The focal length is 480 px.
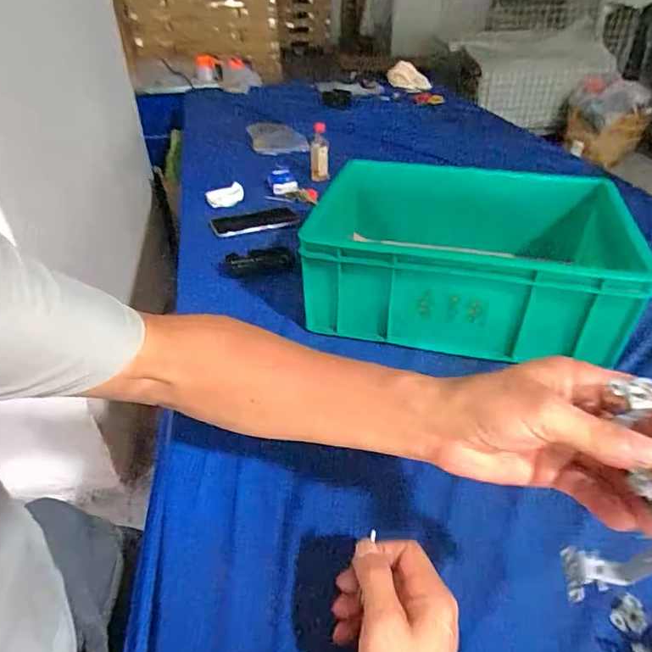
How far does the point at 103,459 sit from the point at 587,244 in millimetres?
1133

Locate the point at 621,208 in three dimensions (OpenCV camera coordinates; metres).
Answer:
(0.420, -0.166, 0.685)

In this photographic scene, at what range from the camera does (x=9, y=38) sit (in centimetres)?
118.4

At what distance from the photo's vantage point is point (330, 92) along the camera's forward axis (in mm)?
1713

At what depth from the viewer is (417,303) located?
1.950 feet

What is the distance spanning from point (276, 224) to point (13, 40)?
89.5 cm

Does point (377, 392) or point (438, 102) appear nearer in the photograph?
point (377, 392)

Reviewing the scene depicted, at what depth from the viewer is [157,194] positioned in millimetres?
1640

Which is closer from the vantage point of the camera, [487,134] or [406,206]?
[406,206]

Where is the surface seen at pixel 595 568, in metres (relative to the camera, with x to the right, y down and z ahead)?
(0.166, 0.149, 0.290)

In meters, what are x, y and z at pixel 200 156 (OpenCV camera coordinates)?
(-0.351, -0.477, 1.370)

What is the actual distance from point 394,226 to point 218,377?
501 mm

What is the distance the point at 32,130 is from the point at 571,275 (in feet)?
4.60

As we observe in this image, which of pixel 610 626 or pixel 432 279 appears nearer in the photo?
pixel 610 626

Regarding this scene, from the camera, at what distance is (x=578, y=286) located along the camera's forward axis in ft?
1.73

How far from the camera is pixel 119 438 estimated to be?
1211mm

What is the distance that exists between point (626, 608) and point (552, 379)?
225 mm

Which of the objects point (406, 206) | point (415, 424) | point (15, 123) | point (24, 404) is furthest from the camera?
point (15, 123)

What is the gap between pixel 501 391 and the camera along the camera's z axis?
0.919 ft

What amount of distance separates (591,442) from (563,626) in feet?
0.67

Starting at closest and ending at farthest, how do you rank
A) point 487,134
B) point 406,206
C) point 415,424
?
point 415,424 < point 406,206 < point 487,134

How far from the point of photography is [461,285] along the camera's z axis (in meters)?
0.56

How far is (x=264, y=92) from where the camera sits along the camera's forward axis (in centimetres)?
161.9
